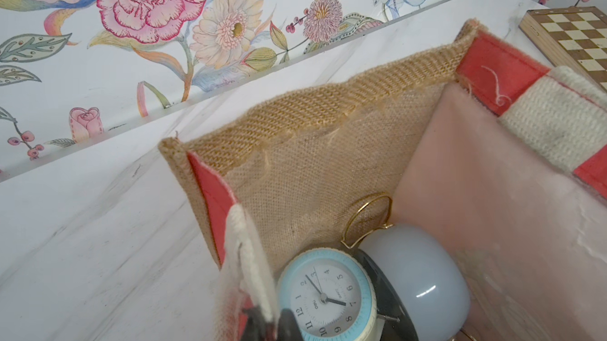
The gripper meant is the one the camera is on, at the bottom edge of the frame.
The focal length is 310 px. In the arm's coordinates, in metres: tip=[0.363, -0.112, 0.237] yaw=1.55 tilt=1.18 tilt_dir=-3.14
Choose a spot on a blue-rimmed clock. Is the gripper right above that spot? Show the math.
Blue-rimmed clock: at (332, 301)
Where the gripper would land: (272, 328)
Error right in the image ≈ 0.039 m
Error up in the image ≈ 0.052 m
Image right, in the arm's axes = (cos(yaw), sin(yaw)) = (cos(1.55), sin(1.55)) = (0.021, 1.000)
Image up, in the arm's axes = (-sin(yaw), cos(yaw)) = (-1.000, 0.021)
Move = error right × image right + error up × image up = 0.039 × (0.021, 1.000) + 0.052 × (-1.000, 0.021) = (-0.051, 0.040) m
Goal = tip + move = (0.363, -0.112) + (-0.051, 0.040) = (0.312, -0.072) m
Distance to move = √((-0.051)² + 0.040²) = 0.065 m
Lined up (within 0.02 m)? 0.065 ≥ 0.02, so no
